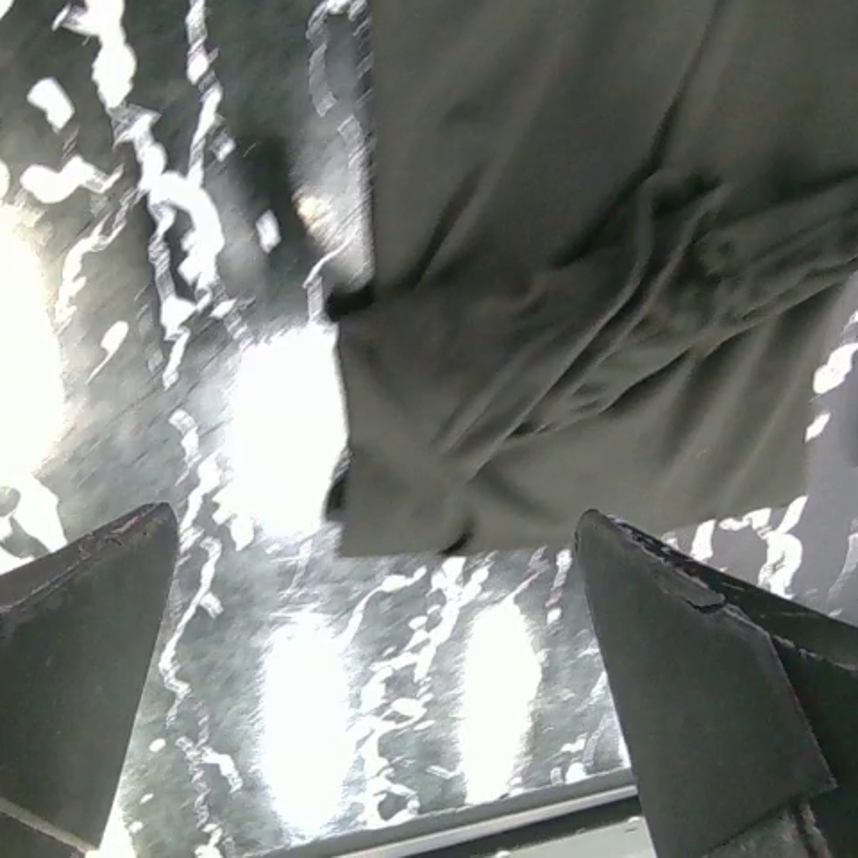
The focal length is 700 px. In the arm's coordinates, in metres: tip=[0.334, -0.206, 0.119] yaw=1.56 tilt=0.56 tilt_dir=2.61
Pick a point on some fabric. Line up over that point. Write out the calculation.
Fabric: at (628, 218)
Where the gripper would land: (289, 378)
Gap right in the picture ≈ 0.114 m
Gap up in the picture ≈ 0.054 m
Picture right, in the arm's axes = (cos(yaw), sin(yaw)) = (cos(1.56), sin(1.56)) = (0.011, 1.000)
Picture up, in the arm's axes = (-sin(yaw), cos(yaw)) = (-1.000, 0.011)
Move = gap right · picture right + gap up · picture up = 0.114 · (0.011, 1.000) + 0.054 · (-1.000, 0.011) = (-0.053, 0.115) m
Goal = tip + move = (0.334, -0.206) + (-0.053, 0.115) = (0.281, -0.091) m
Distance to move = √((-0.053)² + 0.115²) = 0.127 m
Lined up before moving (within 0.02 m)? 0.127 ≥ 0.02, so no
